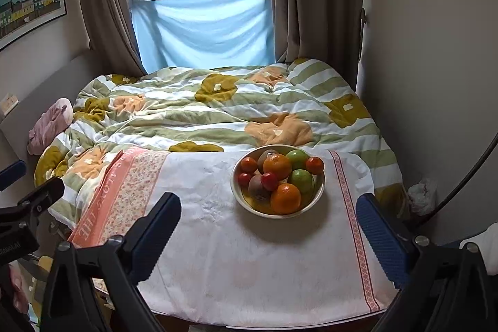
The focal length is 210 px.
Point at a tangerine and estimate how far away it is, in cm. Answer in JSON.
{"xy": [276, 163], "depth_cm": 41.3}
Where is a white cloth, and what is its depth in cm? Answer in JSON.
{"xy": [231, 266], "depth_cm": 31.9}
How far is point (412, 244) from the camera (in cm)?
6.3
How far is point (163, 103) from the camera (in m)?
1.065
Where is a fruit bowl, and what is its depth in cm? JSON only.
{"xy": [255, 207], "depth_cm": 40.9}
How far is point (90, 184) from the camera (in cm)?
65.7
